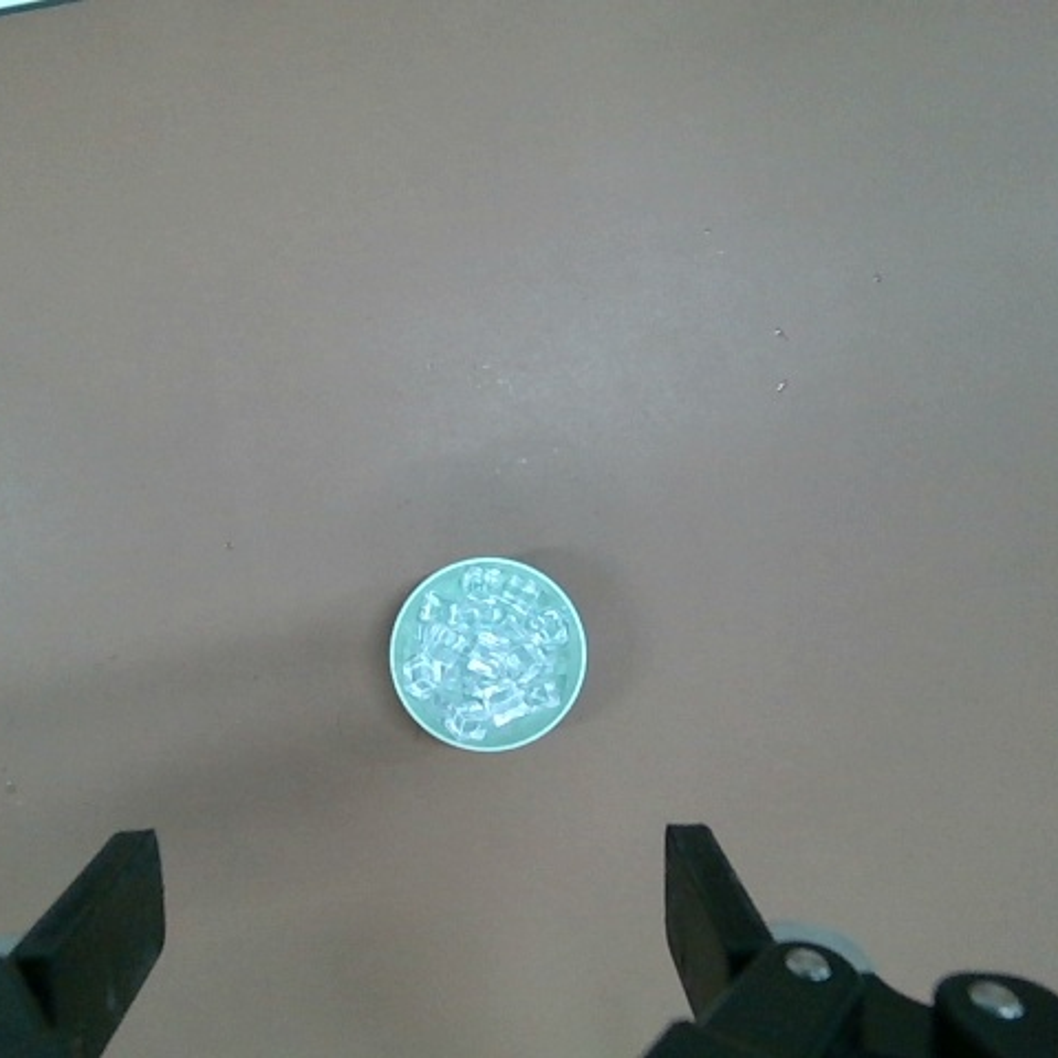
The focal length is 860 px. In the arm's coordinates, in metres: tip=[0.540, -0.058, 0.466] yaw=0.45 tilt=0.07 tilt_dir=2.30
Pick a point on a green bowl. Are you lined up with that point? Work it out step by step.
Green bowl: at (569, 662)
Spot straight below the gripper: (460, 586)
Error right in the image ≈ 0.075 m
Error up in the image ≈ -0.052 m
Image right, in the arm's axes = (cos(yaw), sin(yaw)) = (cos(0.45), sin(0.45)) = (0.900, 0.435)
Image up, in the arm's axes = (-sin(yaw), cos(yaw)) = (-0.435, 0.900)
Move = error right × image right + error up × image up = 0.075 × (0.900, 0.435) + (-0.052) × (-0.435, 0.900) = (0.090, -0.014) m
Goal = tip + move = (0.540, -0.058) + (0.090, -0.014) = (0.630, -0.072) m
Distance to move = √(0.090² + (-0.014)²) = 0.091 m
Lined up (within 0.02 m)? 0.091 ≥ 0.02, so no
